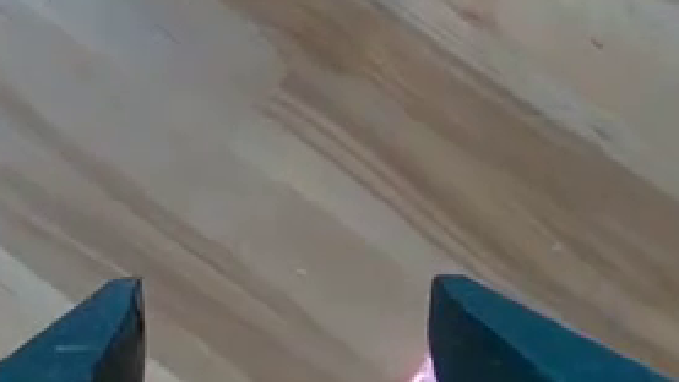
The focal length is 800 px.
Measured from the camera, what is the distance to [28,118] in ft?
1.00

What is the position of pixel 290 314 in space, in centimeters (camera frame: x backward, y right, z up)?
(-31.0, -2.0, -4.8)

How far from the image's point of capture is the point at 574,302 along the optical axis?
31.3 cm

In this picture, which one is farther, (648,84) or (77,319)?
(648,84)

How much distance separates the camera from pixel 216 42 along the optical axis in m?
0.31

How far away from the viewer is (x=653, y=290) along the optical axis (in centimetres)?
31.3

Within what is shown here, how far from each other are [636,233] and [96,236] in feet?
0.67

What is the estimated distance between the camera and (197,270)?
0.31 metres

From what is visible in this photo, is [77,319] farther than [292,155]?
No

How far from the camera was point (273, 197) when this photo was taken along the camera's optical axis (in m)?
0.31

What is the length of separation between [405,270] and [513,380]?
0.740 feet

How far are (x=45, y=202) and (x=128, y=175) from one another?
36 mm

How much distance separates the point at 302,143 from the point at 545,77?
0.09 meters

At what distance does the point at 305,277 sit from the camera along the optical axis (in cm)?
31.0

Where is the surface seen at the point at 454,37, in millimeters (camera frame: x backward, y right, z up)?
(-308, 42, 58)

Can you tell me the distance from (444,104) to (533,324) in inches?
8.73

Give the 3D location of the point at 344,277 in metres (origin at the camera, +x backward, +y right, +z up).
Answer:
(-0.310, 0.001, -0.033)

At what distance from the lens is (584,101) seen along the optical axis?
31.0 cm

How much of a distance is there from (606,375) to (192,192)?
24.3cm

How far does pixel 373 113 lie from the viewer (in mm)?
308

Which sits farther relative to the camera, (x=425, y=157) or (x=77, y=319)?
(x=425, y=157)
